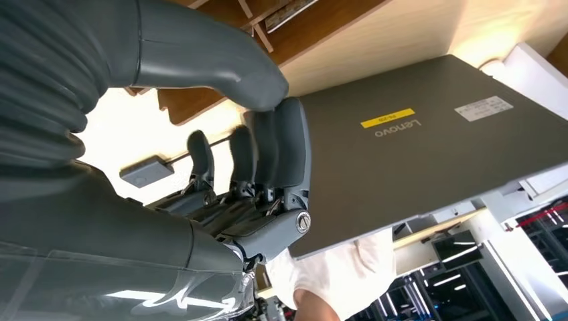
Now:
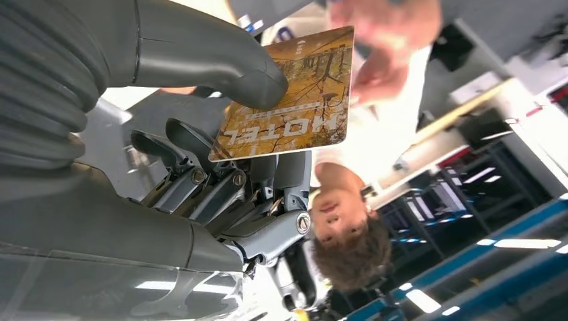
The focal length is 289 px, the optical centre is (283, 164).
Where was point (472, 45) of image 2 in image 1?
hidden
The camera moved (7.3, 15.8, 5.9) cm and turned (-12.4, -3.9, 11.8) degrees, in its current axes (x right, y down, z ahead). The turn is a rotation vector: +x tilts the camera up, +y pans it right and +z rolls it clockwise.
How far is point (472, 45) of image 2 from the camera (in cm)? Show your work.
Same point in image 1: hidden, so can't triangulate
Depth: about 248.5 cm
